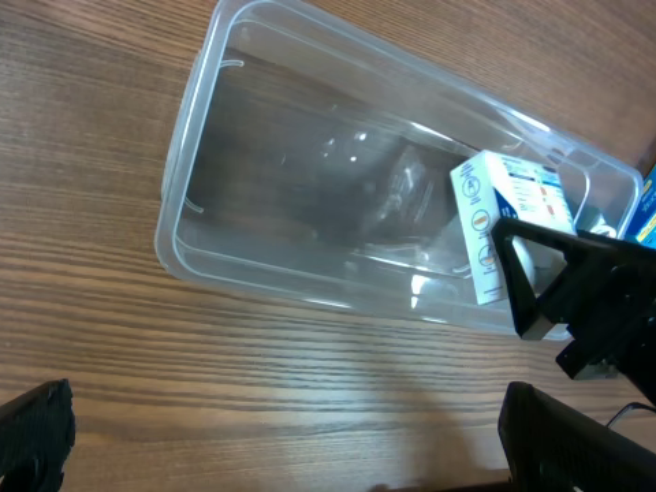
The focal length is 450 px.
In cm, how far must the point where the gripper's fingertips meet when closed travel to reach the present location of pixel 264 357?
26.1

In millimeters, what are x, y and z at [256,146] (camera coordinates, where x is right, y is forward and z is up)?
(-49, 295, 66)

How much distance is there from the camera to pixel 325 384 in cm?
38.2

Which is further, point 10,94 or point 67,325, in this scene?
point 67,325

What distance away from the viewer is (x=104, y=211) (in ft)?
0.867

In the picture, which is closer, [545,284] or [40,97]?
[40,97]

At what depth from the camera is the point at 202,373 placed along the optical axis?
327 mm

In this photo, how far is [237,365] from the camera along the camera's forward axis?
13.32 inches

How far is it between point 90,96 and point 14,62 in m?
0.040

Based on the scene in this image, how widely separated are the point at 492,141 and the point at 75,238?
0.326 m

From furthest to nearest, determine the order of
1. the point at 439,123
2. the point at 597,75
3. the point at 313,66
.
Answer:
the point at 597,75, the point at 439,123, the point at 313,66

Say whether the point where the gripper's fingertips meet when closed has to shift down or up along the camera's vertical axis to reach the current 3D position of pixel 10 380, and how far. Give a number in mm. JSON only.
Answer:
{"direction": "down", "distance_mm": 54}

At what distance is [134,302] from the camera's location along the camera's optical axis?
289 mm

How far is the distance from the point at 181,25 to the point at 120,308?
0.183 m

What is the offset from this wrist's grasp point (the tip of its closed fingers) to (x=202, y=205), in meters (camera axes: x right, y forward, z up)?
(-0.074, 0.196, 0.061)

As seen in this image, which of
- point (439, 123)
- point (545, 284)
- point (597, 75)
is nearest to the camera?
point (545, 284)

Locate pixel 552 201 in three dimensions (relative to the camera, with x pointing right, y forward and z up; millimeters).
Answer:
(159, 329, 31)

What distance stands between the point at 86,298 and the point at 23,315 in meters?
0.038

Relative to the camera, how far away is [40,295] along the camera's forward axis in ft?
0.858

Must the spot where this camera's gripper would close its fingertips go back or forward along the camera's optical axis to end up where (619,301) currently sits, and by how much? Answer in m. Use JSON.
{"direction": "forward", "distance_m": 0.134}

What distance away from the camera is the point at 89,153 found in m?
0.251

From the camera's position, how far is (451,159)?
1.208 feet

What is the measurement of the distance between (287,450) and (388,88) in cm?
30.9

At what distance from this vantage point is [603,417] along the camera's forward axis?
593mm

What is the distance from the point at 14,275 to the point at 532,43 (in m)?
0.415

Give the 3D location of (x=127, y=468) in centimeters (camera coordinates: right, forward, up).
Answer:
(-15.2, 32.2, -16.9)
